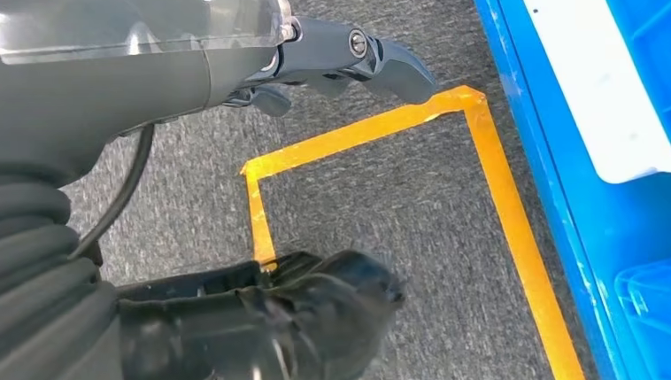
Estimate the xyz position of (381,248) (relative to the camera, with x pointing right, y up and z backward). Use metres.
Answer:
(0.086, -0.110, -0.730)

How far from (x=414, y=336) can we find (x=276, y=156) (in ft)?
1.42

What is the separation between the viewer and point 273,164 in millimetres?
772

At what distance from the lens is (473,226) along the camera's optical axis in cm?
71.2

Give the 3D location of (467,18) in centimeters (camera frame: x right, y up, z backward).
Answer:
(26.4, 34.3, -75.2)

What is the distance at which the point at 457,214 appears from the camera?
71.7cm

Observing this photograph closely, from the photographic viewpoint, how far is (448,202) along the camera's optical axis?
0.72 m

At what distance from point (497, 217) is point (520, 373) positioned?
273 millimetres

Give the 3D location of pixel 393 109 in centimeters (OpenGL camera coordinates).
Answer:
(11.5, 16.0, -75.5)

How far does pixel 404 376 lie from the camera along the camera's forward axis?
696 mm

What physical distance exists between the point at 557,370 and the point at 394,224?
372mm

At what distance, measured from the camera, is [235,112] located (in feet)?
2.61

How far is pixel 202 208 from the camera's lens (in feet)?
2.56

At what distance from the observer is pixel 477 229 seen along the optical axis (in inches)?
27.95

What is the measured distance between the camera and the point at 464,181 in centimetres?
72.2

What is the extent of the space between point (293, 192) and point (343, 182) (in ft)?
0.34

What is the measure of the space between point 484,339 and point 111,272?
29.44 inches

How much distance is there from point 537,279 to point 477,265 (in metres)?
0.10
